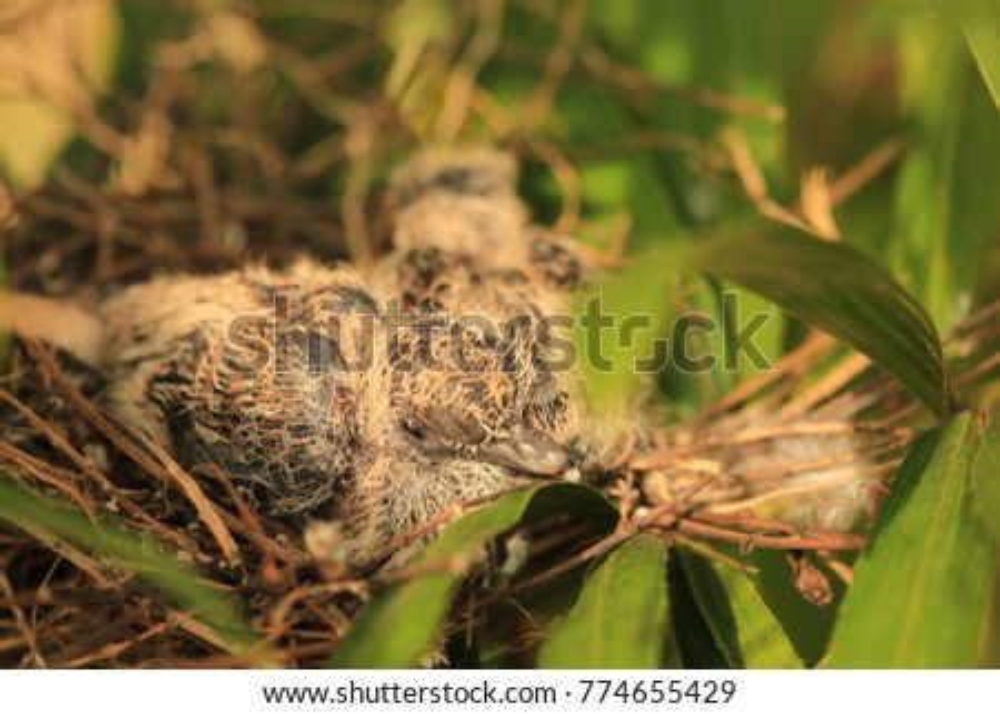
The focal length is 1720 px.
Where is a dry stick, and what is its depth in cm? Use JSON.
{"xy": [605, 543], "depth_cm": 26.1}
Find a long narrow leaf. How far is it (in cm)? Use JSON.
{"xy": [430, 592], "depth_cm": 23.6}
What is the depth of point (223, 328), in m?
0.291
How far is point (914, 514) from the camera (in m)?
0.249
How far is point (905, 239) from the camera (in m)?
0.326
